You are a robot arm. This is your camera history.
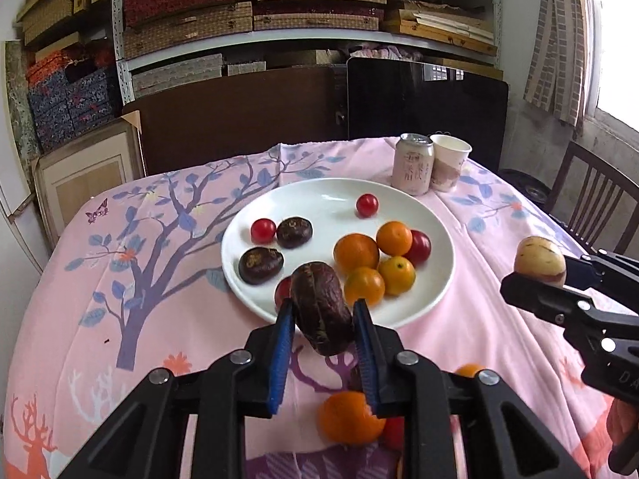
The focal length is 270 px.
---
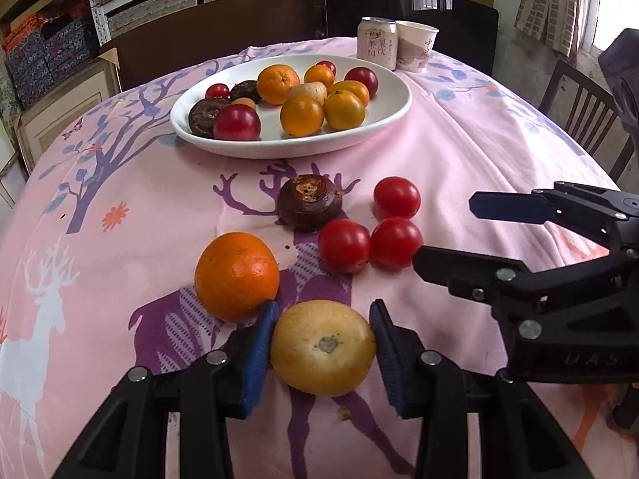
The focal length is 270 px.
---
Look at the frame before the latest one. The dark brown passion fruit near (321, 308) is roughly 21 millimeters across.
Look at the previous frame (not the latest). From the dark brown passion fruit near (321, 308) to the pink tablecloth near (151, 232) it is 346 millimeters.
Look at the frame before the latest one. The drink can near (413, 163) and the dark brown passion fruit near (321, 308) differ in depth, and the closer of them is the dark brown passion fruit.
